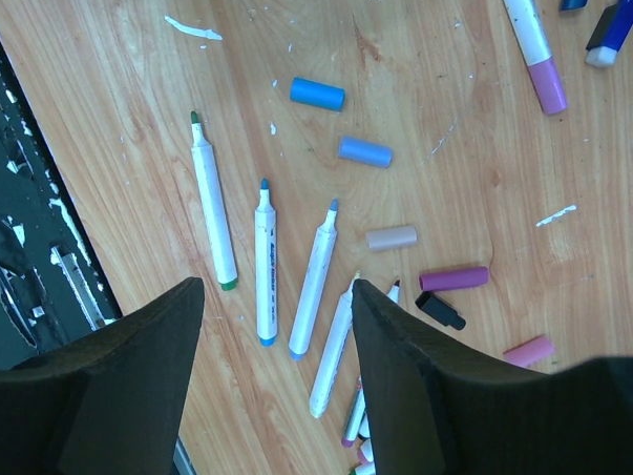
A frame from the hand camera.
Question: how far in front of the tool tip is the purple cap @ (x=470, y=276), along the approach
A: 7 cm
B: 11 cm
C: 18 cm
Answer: A

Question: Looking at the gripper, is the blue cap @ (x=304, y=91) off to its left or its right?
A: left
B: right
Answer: B

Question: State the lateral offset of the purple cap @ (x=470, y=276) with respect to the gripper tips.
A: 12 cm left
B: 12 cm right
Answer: B

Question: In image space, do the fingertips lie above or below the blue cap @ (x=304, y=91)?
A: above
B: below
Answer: B

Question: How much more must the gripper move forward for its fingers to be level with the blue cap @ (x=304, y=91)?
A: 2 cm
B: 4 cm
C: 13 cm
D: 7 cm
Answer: C

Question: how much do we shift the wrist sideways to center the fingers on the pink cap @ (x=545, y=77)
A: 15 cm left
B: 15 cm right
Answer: B

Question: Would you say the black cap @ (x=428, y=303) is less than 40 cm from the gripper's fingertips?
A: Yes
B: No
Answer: A

